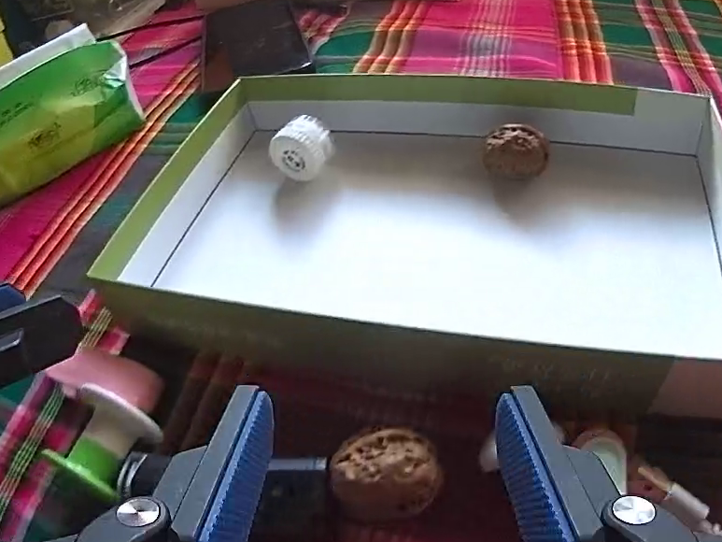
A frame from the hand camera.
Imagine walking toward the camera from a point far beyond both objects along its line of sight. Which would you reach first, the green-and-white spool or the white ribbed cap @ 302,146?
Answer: the white ribbed cap
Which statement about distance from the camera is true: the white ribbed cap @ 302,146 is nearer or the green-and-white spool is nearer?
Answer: the green-and-white spool is nearer
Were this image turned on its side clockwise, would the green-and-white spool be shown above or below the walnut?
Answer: above
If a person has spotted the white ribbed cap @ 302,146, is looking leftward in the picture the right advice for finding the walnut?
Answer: no
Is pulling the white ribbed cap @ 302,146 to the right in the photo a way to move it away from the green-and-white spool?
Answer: yes
